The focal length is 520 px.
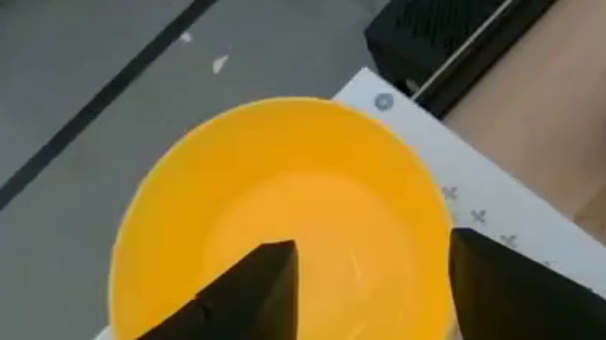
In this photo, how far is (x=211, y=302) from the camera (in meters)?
0.07

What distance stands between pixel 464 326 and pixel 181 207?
131 millimetres

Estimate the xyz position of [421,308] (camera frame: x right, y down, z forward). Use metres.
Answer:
(0.040, 0.047, 0.177)

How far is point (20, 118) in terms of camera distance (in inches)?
67.65

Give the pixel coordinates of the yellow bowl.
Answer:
[286, 232]

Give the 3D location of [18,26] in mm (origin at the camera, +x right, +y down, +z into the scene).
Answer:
(-1024, -517, 1889)

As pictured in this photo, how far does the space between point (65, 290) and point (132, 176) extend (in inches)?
13.89

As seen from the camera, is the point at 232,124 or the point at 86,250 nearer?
the point at 232,124

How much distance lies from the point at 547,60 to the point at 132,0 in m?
1.64

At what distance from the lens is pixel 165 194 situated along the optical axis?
19.7 cm

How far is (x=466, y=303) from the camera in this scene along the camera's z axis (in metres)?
0.10

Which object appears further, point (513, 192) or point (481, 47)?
point (481, 47)

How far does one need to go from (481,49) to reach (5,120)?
1756 millimetres

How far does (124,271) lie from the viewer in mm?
185

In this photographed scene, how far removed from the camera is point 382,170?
191mm

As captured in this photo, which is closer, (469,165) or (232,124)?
(232,124)

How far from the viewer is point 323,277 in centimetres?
20.3

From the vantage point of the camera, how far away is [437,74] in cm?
37.7
